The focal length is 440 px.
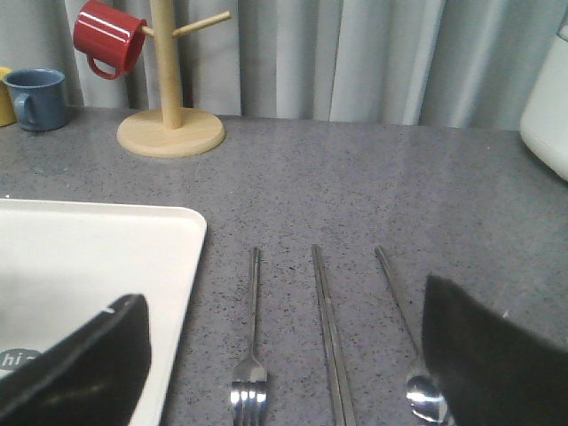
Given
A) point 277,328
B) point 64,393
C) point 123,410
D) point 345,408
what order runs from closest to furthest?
point 64,393
point 123,410
point 345,408
point 277,328

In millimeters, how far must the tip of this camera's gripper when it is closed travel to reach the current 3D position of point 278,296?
271

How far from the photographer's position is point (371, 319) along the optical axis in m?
0.37

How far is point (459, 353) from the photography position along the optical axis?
0.10 meters

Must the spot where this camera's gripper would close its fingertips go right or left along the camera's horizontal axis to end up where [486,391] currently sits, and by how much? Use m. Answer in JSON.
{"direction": "right", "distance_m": 0.037}

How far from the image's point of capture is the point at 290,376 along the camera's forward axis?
0.32 metres

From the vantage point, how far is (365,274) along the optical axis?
1.352 feet

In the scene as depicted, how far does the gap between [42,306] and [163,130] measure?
0.32 metres

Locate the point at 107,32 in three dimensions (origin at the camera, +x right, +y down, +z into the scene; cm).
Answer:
(-20.9, -20.6, 53.2)

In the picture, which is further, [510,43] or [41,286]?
[510,43]

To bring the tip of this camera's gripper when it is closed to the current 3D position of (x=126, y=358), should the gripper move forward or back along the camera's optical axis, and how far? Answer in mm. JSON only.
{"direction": "back", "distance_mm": 18}

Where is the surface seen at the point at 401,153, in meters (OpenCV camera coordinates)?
(0.172, -0.070, 0.627)

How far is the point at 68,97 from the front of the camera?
2.317 feet

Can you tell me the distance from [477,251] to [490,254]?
0.039 feet

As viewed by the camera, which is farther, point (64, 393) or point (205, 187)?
point (205, 187)

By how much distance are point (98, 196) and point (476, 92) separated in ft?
1.85

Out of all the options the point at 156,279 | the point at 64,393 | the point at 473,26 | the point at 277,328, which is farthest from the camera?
the point at 473,26

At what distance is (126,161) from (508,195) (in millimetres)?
481

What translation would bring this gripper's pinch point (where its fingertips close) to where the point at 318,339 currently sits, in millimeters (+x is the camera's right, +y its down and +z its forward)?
(26, 76, 230)

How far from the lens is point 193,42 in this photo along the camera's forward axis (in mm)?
647

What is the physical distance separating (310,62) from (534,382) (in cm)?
64.8

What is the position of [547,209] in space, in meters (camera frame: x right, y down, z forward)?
(0.315, 0.007, 0.523)

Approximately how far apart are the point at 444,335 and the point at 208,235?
0.36m

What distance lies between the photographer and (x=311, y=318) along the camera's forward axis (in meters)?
0.36

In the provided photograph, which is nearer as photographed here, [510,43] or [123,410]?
[123,410]

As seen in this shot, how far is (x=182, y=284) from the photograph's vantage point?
1.267ft

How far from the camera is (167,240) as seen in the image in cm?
43.4
